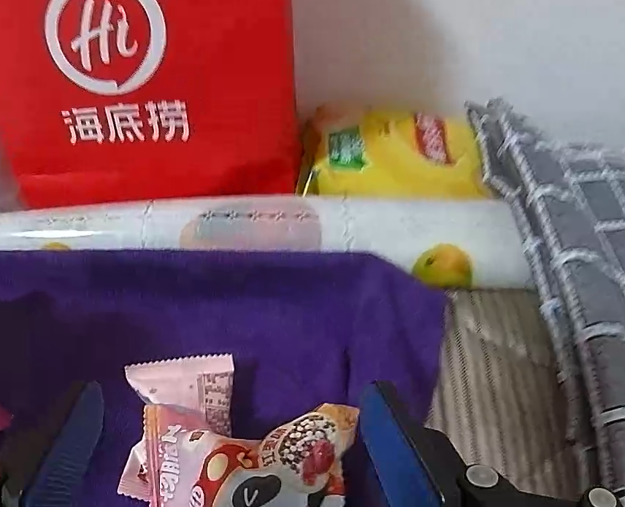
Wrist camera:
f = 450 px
Pixel column 96, row 33 appears at a camera distance of 9.0 inches.
Depth comparison of pixel column 23, row 100 and pixel column 492, row 168: the farther is pixel column 492, row 168.
The distance between the camera and pixel column 405, row 136 comes out to 13.3 inches.
Between pixel column 60, row 314 and pixel column 393, row 425, the one lying at greater depth is pixel column 60, row 314.
